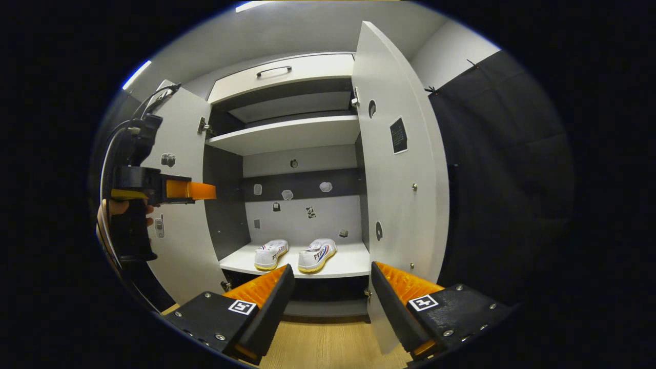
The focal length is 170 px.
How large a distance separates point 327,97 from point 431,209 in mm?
581

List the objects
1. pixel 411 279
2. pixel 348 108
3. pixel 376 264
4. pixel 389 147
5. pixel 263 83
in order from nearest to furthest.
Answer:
pixel 411 279, pixel 376 264, pixel 389 147, pixel 263 83, pixel 348 108

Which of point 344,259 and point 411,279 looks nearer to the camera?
point 411,279

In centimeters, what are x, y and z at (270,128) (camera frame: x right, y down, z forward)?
(-16.3, -19.2, 40.8)

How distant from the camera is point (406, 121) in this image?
0.481 feet

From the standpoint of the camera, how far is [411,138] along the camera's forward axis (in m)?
0.143

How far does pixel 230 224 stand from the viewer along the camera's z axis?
527 millimetres

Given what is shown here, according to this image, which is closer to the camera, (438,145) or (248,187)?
(438,145)

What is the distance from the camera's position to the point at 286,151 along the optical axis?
65.7cm

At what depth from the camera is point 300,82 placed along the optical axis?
40.4 cm

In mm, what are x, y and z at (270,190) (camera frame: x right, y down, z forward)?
(-244, 11, 657)

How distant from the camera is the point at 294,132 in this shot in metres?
0.466

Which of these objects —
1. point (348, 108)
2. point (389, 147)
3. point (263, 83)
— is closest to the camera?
point (389, 147)

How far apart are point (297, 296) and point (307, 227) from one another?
335 mm

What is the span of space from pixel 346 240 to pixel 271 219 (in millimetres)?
333

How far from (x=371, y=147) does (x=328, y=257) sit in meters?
0.403

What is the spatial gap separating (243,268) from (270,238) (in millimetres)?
265

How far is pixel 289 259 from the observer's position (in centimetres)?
48.4

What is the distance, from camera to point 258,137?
459 mm

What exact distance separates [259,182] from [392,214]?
59.4 centimetres

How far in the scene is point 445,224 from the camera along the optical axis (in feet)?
0.362

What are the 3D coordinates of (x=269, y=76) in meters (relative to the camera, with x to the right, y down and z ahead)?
(-0.196, -0.422, 0.390)

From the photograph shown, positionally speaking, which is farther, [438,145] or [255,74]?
[255,74]
